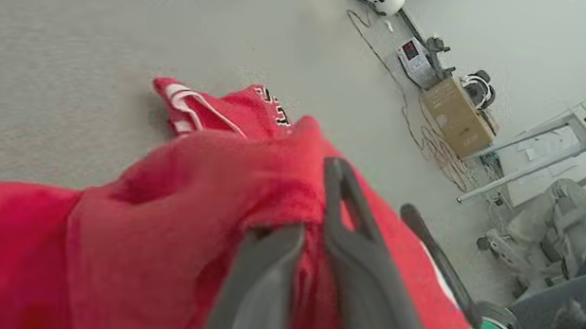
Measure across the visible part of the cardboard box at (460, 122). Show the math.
Actual size ~ 46.2 cm
Endpoints: (435, 85), (479, 150)
Apparent size = sqrt((479 - 435)**2 + (150 - 85)**2) = 78 px
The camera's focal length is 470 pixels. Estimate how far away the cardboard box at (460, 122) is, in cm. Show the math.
Distance from the camera = focal length * actual size / apparent size = 470 * 46.2 / 78 = 278.4 cm
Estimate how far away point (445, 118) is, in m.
2.751
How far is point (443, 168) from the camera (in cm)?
256.6
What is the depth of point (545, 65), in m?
2.982
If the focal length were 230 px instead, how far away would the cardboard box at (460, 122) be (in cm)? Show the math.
Distance from the camera = focal length * actual size / apparent size = 230 * 46.2 / 78 = 136.2 cm
